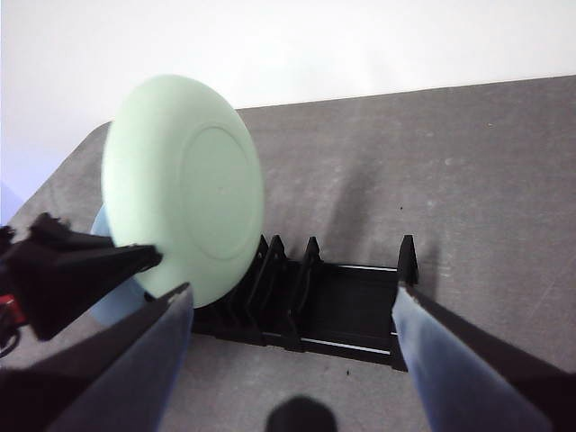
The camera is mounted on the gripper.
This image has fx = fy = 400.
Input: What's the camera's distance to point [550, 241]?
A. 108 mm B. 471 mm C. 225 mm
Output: B.
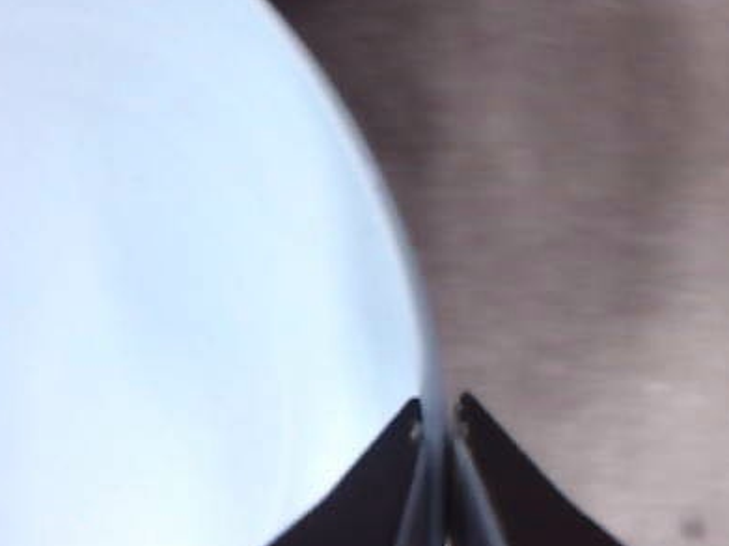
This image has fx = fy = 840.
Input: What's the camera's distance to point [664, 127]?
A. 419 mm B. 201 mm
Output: B.
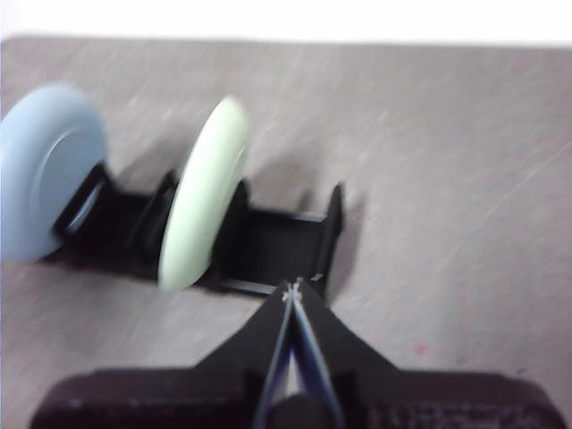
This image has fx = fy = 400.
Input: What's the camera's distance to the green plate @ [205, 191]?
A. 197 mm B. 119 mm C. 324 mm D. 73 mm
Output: C.
